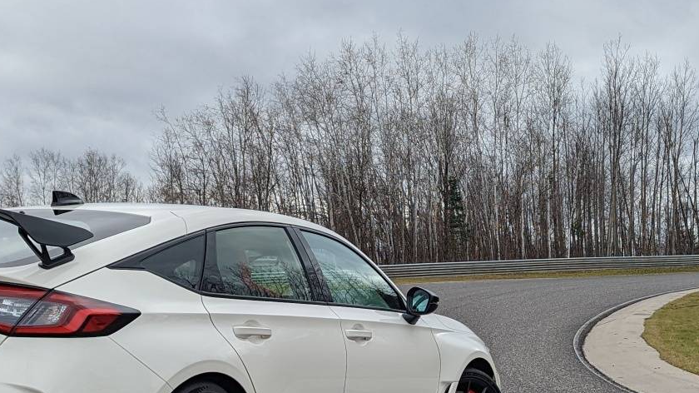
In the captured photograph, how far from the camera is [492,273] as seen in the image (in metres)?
36.7

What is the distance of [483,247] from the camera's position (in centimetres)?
5304

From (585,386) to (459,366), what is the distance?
5488mm

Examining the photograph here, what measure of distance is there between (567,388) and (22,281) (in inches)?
313

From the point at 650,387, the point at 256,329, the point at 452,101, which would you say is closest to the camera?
the point at 256,329

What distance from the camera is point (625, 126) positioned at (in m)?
57.5

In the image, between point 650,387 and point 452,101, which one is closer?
point 650,387

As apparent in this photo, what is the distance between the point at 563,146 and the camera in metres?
55.1

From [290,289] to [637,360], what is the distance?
1034cm

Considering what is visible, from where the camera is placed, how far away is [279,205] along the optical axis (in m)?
52.0

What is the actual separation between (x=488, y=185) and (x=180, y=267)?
49.4 m

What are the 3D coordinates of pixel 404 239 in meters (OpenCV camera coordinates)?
(2.99, 2.30, 51.04)

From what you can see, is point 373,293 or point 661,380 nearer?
point 373,293

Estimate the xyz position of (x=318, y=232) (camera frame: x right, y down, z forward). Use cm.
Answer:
(-16, 21, 549)

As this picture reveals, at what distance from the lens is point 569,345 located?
15430 mm

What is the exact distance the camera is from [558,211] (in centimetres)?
5497

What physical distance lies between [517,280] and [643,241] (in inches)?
1180

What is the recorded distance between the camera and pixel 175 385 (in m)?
4.05

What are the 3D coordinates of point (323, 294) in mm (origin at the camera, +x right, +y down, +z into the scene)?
(-127, 524, 5176)

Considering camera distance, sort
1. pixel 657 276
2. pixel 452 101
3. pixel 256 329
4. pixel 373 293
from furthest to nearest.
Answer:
pixel 452 101 > pixel 657 276 > pixel 373 293 > pixel 256 329

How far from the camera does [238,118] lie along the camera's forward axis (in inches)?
2013

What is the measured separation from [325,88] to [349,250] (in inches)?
1727
